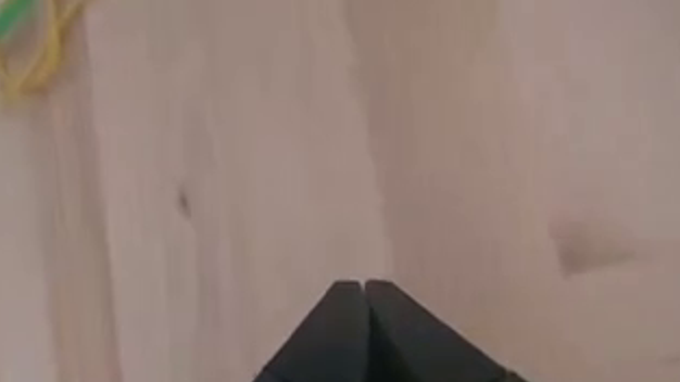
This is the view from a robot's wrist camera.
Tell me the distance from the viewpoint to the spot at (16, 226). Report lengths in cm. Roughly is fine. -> 24
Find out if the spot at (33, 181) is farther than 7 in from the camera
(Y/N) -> Y.
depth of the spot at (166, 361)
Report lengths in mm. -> 222
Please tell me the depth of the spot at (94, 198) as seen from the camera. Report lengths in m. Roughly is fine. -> 0.24
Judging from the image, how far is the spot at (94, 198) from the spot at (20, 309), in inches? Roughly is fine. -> 2
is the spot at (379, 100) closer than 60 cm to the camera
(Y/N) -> Y.
